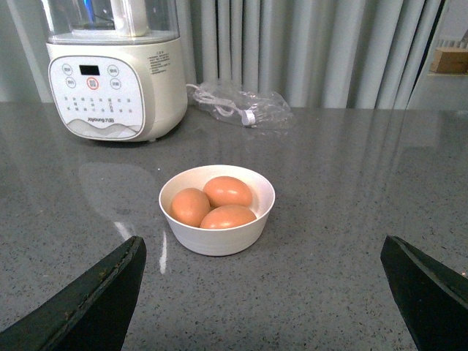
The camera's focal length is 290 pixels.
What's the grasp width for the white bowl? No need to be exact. 11 centimetres.
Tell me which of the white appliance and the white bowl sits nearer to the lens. The white bowl.
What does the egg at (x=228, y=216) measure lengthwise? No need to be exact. 5 centimetres.
